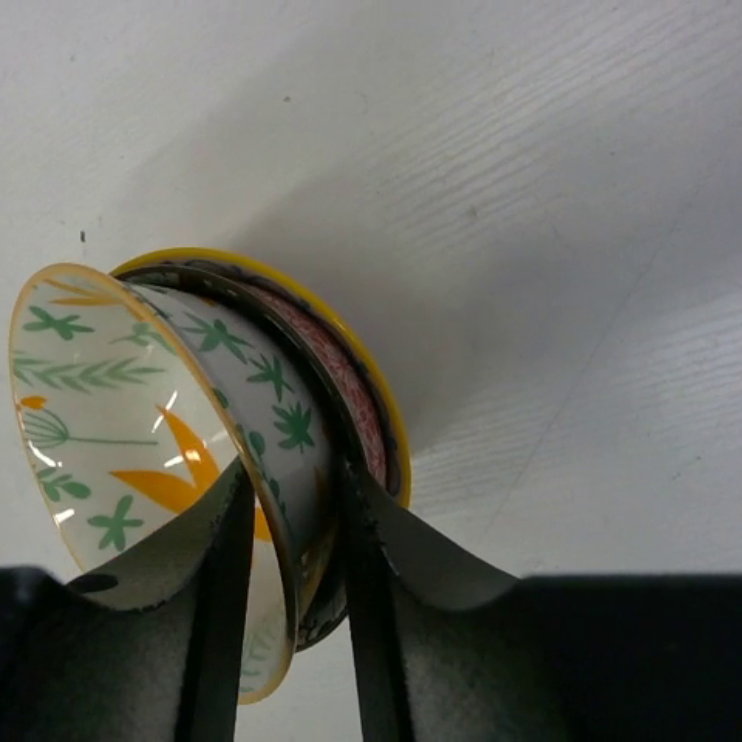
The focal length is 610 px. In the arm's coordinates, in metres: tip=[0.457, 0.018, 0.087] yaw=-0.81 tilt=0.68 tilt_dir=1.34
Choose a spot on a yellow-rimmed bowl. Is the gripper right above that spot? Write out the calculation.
Yellow-rimmed bowl: at (391, 418)
Spot straight below the gripper: (384, 370)
Offset right in the image ≈ 0.017 m
Offset up in the image ≈ 0.003 m
Image right, in the arm's axes = (cos(yaw), sin(yaw)) = (cos(-0.81), sin(-0.81)) = (0.689, -0.724)
Image up, in the arm's axes = (-sin(yaw), cos(yaw)) = (0.724, 0.689)
Move = offset right × image right + offset up × image up = 0.017 × (0.689, -0.724) + 0.003 × (0.724, 0.689) = (0.014, -0.010) m
Target = tip + move = (0.457, 0.018) + (0.014, -0.010) = (0.471, 0.008) m
Length of the move = √(0.014² + (-0.010)²) = 0.017 m
Lined up (within 0.02 m)? 0.017 < 0.02, so yes
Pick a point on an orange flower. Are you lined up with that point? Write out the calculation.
Orange flower: at (176, 473)
Spot straight below the gripper: (384, 370)
Offset right in the image ≈ -0.061 m
Offset up in the image ≈ -0.034 m
Image right, in the arm's axes = (cos(yaw), sin(yaw)) = (cos(-0.81), sin(-0.81)) = (0.689, -0.724)
Image up, in the arm's axes = (-sin(yaw), cos(yaw)) = (0.724, 0.689)
Move = offset right × image right + offset up × image up = -0.061 × (0.689, -0.724) + (-0.034) × (0.724, 0.689) = (-0.067, 0.021) m
Target = tip + move = (0.457, 0.018) + (-0.067, 0.021) = (0.390, 0.039) m
Length of the move = √((-0.067)² + 0.021²) = 0.070 m
Lined up (within 0.02 m)? 0.070 ≥ 0.02, so no
